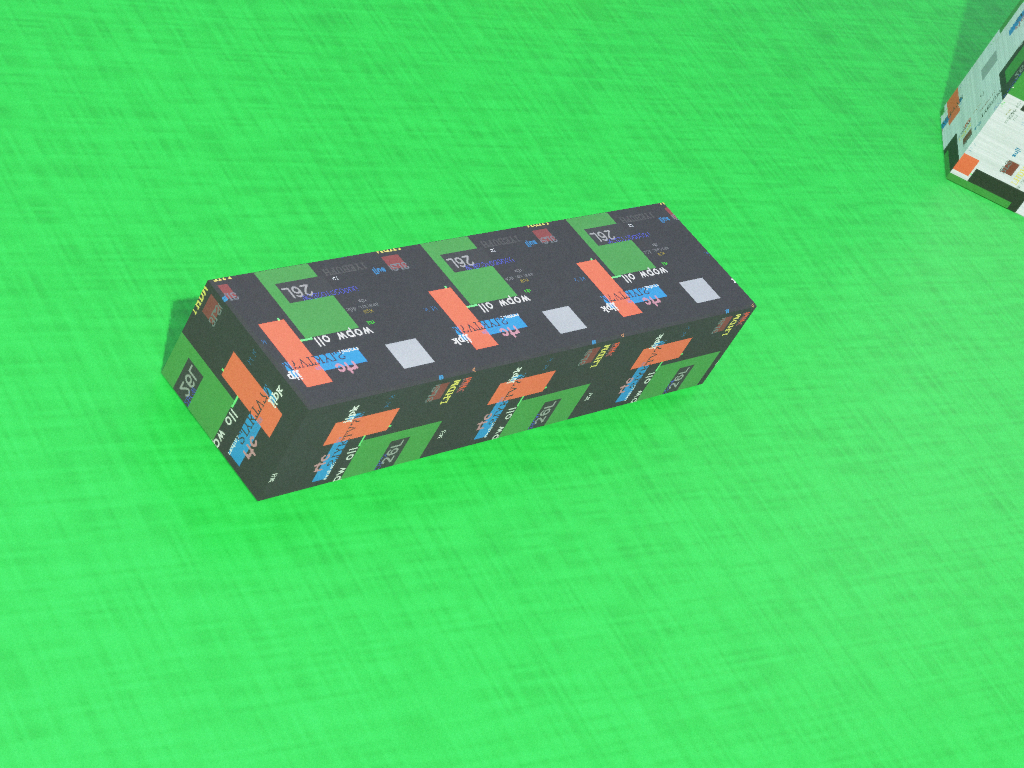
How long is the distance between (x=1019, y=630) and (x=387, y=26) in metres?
0.304

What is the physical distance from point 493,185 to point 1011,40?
0.267m

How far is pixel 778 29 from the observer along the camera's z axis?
0.960 meters

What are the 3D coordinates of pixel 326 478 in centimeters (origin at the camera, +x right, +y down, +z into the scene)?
(-5.0, 2.6, 62.4)

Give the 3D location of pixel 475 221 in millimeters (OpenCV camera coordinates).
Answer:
(-12, -53, 753)

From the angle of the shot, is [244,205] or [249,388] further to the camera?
[244,205]

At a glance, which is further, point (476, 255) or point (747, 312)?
point (747, 312)

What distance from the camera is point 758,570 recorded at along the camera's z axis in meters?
0.687

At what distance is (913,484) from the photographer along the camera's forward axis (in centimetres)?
75.9

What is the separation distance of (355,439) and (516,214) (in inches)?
6.76

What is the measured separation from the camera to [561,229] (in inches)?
27.65

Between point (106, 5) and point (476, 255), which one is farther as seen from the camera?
point (106, 5)

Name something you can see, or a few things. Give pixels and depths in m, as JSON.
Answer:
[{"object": "box", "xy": [449, 343], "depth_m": 0.635}]

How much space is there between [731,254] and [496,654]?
0.248 m

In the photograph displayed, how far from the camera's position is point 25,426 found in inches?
23.27

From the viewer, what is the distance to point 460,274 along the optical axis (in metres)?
0.661

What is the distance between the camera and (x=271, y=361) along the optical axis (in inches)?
23.45

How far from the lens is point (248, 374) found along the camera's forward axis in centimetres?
60.3
